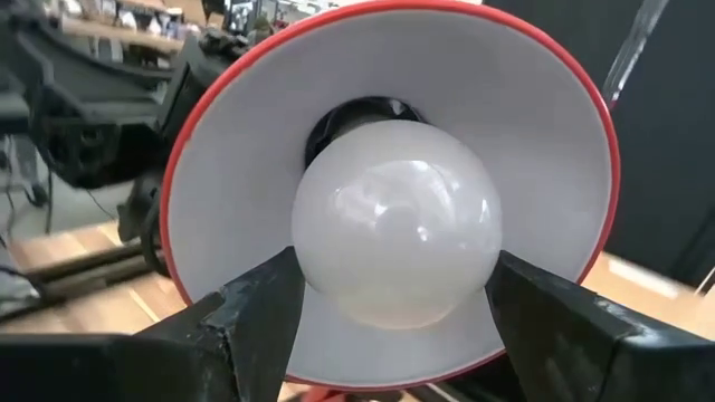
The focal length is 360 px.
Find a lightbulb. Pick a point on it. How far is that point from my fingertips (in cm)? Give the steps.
Where the fingertips would meet: pixel (396, 264), depth: about 10.9 cm
Lightbulb: pixel (393, 225), depth: about 8.6 cm
Ahead = object depth - fingertip depth = 8.6 - 10.9 = -2.3 cm
Right of the fingertips: about -0.3 cm
Down from the fingertips: about -1.3 cm
Straight-line distance = sqrt(ahead^2 + right^2 + down^2) = sqrt((-2.3)^2 + (-0.3)^2 + (-1.3)^2) = 2.7 cm
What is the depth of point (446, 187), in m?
0.09
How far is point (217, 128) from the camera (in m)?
0.10
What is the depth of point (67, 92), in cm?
22.7
